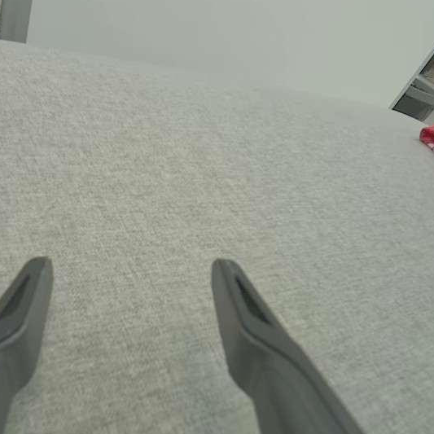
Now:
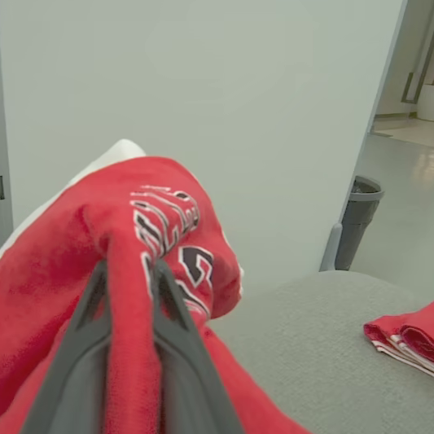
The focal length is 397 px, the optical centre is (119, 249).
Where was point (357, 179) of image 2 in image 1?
[419, 82]
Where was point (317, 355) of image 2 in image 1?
[368, 127]
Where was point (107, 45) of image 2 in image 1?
out of view
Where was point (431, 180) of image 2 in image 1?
out of view
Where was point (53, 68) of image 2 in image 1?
out of view
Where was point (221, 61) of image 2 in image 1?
out of view
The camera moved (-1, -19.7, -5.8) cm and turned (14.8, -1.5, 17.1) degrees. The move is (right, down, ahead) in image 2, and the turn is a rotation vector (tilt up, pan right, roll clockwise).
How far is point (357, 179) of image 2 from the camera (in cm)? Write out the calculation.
Same point in image 1: (419, 82)
Lens distortion: too large to triangulate
Estimated depth ≈ 125.9 cm
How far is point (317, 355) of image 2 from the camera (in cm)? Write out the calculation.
Same point in image 1: (368, 127)
Lens distortion: small
Corrected for the turn = (368, 127) rotated by (-14.8, 1.5, -17.1) degrees = (336, 166)
Disparity in y = 166 - 355 = -189 px
Pixels from centre = 166 - 249 = -83 px
Depth = (focal length * move down - pixels from centre * move ahead) / disparity = (397 * (-19.7) - (-83) * (-5.8)) / (-189) = (-7820.9 - 481.4) / (-189) = -8302.3 / (-189) = 43.9 cm
